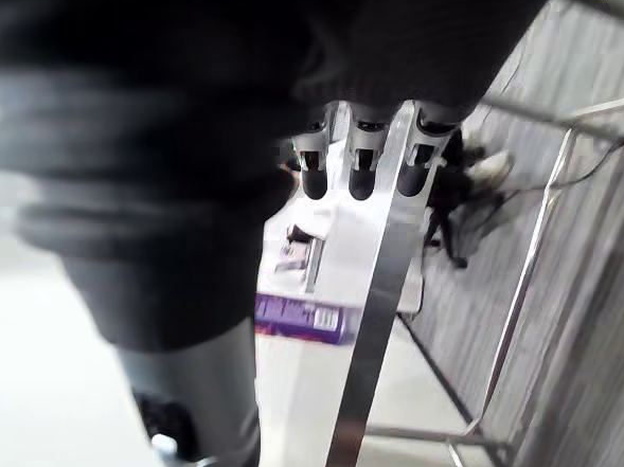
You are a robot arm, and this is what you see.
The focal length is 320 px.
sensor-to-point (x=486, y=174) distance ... 1.237 meters
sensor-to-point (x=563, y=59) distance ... 1.032 meters
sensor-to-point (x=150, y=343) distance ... 0.062 meters
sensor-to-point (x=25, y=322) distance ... 1.244 meters
